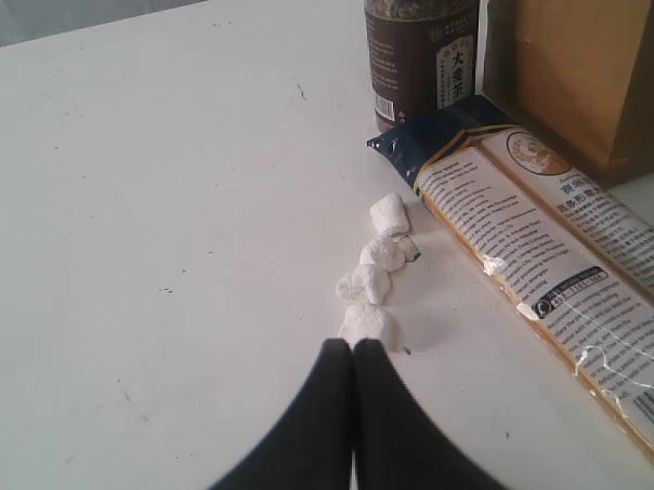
If the photo is cropped starting at the upper edge, would the small white sweet at pixel (366, 283) be removed before the jar at pixel (422, 40)? Format: JSON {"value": "no"}
If this photo were flipped vertically, would the jar at pixel (422, 40) appear on the left or right side of the gripper? Format: JSON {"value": "right"}
